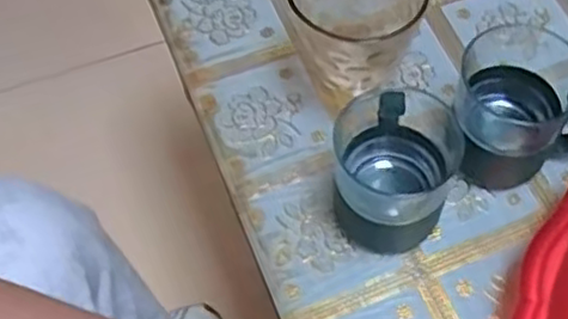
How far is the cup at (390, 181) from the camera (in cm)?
45.2
